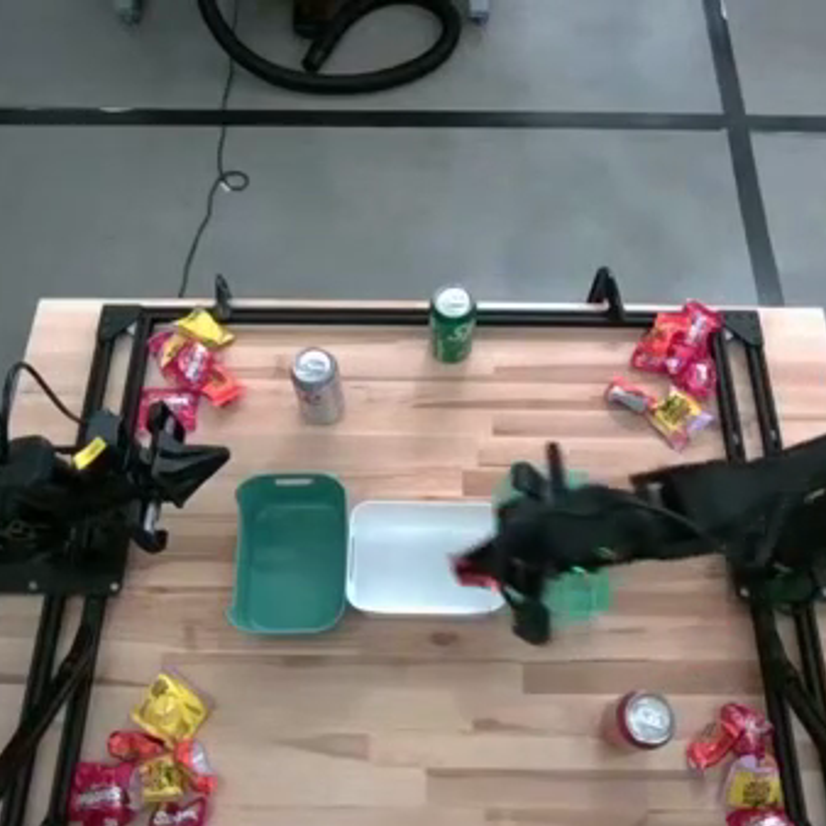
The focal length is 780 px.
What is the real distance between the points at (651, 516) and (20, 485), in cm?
60.1
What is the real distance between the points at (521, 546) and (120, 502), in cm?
43.3
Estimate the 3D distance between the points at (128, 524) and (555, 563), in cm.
41.8
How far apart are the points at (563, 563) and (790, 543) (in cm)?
32.9
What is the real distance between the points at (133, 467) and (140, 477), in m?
0.017
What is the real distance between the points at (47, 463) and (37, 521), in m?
0.111
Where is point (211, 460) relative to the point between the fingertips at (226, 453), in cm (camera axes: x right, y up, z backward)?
-1.4, -0.8, 0.7
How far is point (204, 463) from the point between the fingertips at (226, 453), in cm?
2.5
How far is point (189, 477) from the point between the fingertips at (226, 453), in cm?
4.8
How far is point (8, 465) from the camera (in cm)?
77.4
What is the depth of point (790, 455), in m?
0.679
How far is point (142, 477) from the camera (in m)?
0.817
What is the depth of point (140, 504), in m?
0.776
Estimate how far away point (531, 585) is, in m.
0.765
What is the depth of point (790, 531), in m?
0.893
